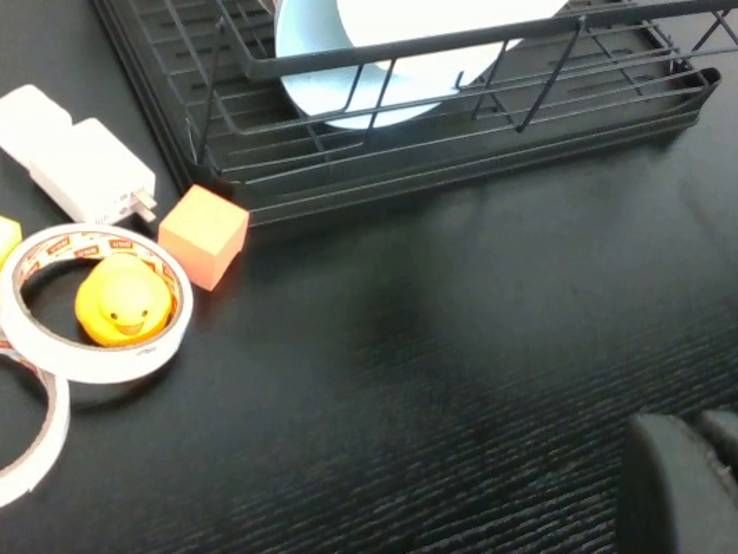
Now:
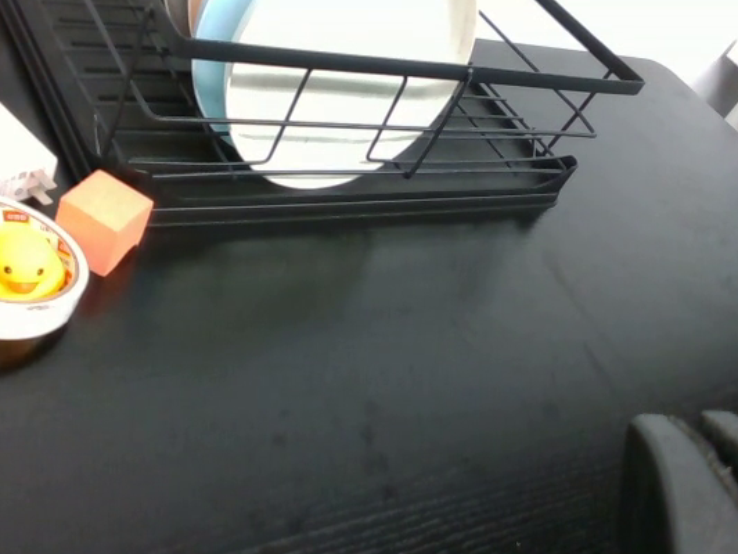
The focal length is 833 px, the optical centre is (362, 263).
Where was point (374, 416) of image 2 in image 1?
[487, 416]
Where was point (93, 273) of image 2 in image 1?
[199, 291]
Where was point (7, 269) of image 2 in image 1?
[113, 315]
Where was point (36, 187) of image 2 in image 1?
[139, 204]
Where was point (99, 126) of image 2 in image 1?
[191, 130]
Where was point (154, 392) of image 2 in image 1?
[265, 415]
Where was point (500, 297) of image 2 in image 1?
[627, 254]
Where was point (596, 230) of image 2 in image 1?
out of view
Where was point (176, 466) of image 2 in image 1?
[289, 493]
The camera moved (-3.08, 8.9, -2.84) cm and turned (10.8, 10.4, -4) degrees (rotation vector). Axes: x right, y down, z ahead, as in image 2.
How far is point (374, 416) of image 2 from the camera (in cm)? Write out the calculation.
Same point in image 1: (487, 416)
Lens distortion: small
With the camera's turn undone = (487, 416) rotated by (-10.8, -10.4, 4) degrees = (320, 588)
Parallax in y = 588 - 416 = 172 px
Pixels from centre = 588 - 263 = 325 px
Depth = (focal length * move down - pixels from centre * move ahead) / parallax = (833 * 8.9 - 325 * (-2.84)) / 172 = (7413.7 - (-923)) / 172 = 8336.7 / 172 = 48.5 cm
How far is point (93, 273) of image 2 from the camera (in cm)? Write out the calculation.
Same point in image 1: (199, 291)
Lens distortion: small
With the camera's turn undone = (199, 291) rotated by (-10.8, -10.4, 4) degrees = (20, 439)
Parallax in y = 439 - 273 = 166 px
Pixels from centre = 439 - 263 = 176 px
Depth = (focal length * move down - pixels from centre * move ahead) / parallax = (833 * 8.9 - 176 * (-2.84)) / 166 = (7413.7 - (-499.84)) / 166 = 7913.54 / 166 = 47.7 cm
